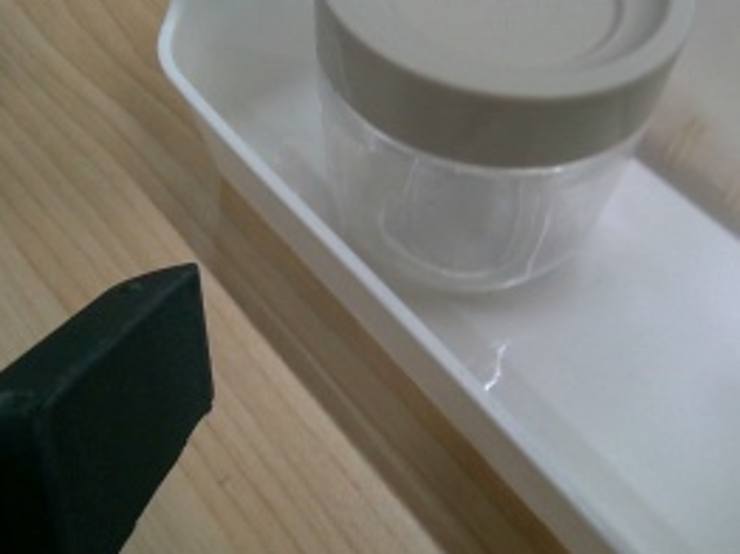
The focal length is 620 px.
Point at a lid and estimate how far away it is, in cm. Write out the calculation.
Position in the image: (504, 21)
Endpoints: (320, 40), (682, 40)
Span in the image = 682 − 320 = 362 px
Actual span ≈ 6.9 cm
Distance = focal length × actual span / span in the image = 620 × 6.9 / 362 = 11.8 cm
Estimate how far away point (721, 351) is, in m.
0.181
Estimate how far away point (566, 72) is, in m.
0.110
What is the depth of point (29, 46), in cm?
22.9
